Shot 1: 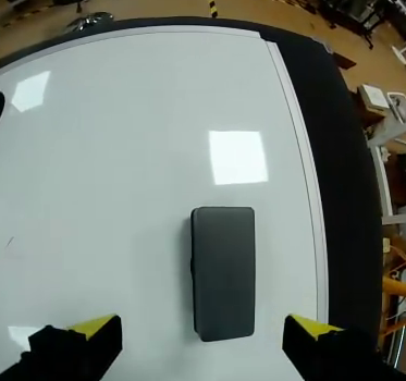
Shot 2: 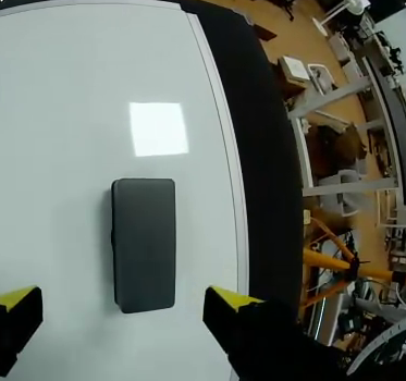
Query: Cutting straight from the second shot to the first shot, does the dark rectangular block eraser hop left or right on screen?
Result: right
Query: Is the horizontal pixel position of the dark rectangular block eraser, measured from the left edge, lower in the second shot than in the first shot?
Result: yes
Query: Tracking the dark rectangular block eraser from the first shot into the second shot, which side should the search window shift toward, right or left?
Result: left
